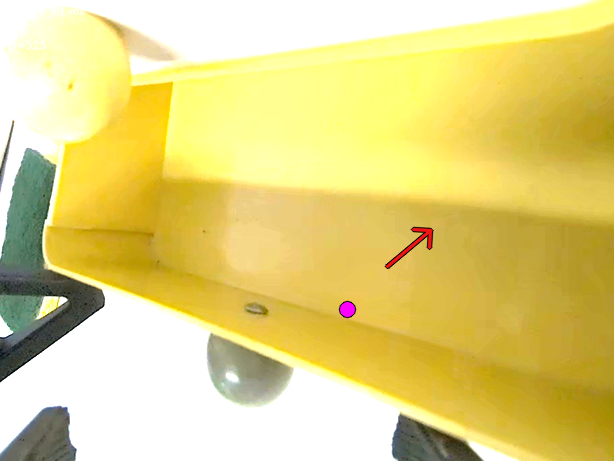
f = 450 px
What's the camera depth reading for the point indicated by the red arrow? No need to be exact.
15 centimetres

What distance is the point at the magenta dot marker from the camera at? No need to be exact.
16 centimetres

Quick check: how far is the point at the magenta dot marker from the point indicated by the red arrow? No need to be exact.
4 centimetres

